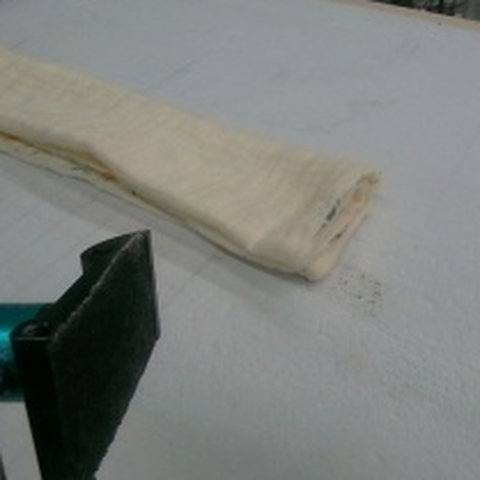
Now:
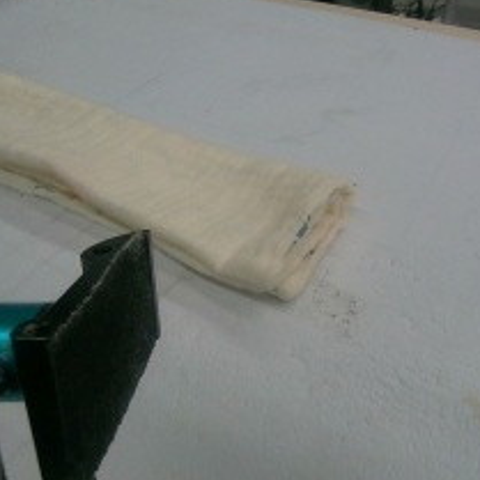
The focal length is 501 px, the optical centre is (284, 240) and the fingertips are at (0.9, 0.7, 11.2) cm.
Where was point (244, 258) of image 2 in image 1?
[275, 239]
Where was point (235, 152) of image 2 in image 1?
[265, 139]
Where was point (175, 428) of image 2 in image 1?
[209, 396]
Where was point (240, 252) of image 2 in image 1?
[271, 233]
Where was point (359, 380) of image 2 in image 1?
[383, 356]
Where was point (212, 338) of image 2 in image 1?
[242, 314]
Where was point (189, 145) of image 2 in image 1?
[220, 132]
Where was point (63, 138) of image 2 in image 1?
[100, 122]
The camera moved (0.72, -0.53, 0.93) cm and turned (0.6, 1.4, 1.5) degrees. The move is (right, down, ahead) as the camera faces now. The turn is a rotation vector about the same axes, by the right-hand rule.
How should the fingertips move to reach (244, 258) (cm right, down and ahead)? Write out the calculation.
Match in image 1: (275, 239)
Lens distortion: small
Corrected for the turn = (275, 239) rotated by (-0.6, -1.4, -1.5) degrees = (263, 245)
Parallax in x = 263 − 244 = 19 px
Pixels from centre = 263 − 284 = -21 px
Depth = (focal length × move right − pixels from centre × move ahead) / parallax = (501 × 0.72 − (-21) × 0.93) / 19 = (360.72 − (-19.53)) / 19 = 380.25 / 19 = 20.0 cm
Right of the camera = (x − centre x) × depth / focal length = (244 − 284) × 20.0 / 501 = -1.6 cm
Down from the camera = (y − centre y) × depth / focal length = (258 − 240) × 20.0 / 501 = 0.7 cm
Offset = (right, down, depth) − fingertips = (-1.6, 0.7, 20.0) − (0.9, 0.7, 11.2) = (-2.5, 0.0, 8.8) cm
If I closed now, would that point be between the fingertips? no
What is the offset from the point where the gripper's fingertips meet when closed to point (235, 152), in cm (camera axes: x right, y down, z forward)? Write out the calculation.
Match in image 1: (265, 139)
Lens distortion: small
Corrected for the turn = (265, 139) rotated by (-0.6, -1.4, -1.5) degrees = (250, 145)
Parallax in x = 250 − 235 = 15 px
Pixels from centre = 250 − 284 = -34 px
Depth = (focal length × move right − pixels from centre × move ahead) / parallax = (501 × 0.72 − (-34) × 0.93) / 15 = (360.72 − (-31.62)) / 15 = 392.34 / 15 = 26.2 cm
Right of the camera = (x − centre x) × depth / focal length = (235 − 284) × 26.2 / 501 = -2.6 cm
Down from the camera = (y − centre y) × depth / focal length = (152 − 240) × 26.2 / 501 = -4.6 cm
Offset = (right, down, depth) − fingertips = (-2.6, -4.6, 26.2) − (0.9, 0.7, 11.2) = (-3.5, -5.3, 15.0) cm
If I closed now, would that point be between the fingertips? no
